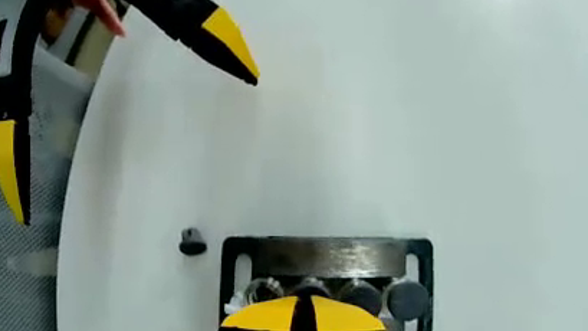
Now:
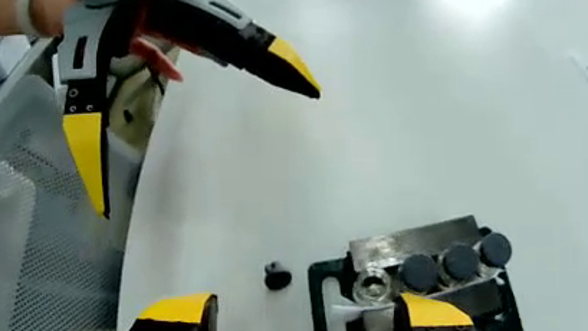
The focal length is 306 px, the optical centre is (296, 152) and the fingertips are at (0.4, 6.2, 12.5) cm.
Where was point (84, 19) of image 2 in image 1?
out of view
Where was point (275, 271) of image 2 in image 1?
[190, 240]
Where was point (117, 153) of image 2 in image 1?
[65, 84]
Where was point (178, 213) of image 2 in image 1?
[117, 160]
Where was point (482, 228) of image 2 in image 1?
[408, 257]
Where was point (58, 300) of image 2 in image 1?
[11, 225]
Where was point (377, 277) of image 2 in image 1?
[270, 290]
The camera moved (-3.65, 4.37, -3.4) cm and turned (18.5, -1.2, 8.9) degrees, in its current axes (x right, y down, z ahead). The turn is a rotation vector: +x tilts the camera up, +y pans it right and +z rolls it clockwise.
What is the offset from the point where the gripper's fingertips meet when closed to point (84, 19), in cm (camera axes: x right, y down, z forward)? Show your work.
Match in image 1: out of view, so can't triangulate
Depth ≈ 13.7 cm
Right of the camera ≈ -12.7 cm
Down from the camera ≈ -8.0 cm
From the fingertips = (right, down, depth) − fingertips = (-12.7, -8.0, 13.7) − (0.4, 6.2, 12.5) = (-13.1, -14.2, 1.2) cm
Would the fingertips close on that exact spot? no
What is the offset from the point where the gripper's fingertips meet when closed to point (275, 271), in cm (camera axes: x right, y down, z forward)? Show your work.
Match in image 1: (190, 240)
Lens distortion: small
Without the rotation = (190, 240) rotated by (-18.5, 1.2, -8.9) degrees = (205, 380)
Shift in y = 380 − 271 = 109 px
Pixels from centre = 380 − 152 = 228 px
Depth = (focal length × move down − pixels from centre × move ahead) ÷ shift = (306 × 4.37 − 228 × (-3.4)) ÷ 109 = (1337.22 − (-775.2)) ÷ 109 = 2112.42 ÷ 109 = 19.4 cm
Right of the camera ≈ -1.4 cm
Down from the camera ≈ 8.0 cm
From the fingertips = (right, down, depth) − fingertips = (-1.4, 8.0, 19.4) − (0.4, 6.2, 12.5) = (-1.8, 1.8, 6.9) cm
Would the fingertips close on that exact spot? no
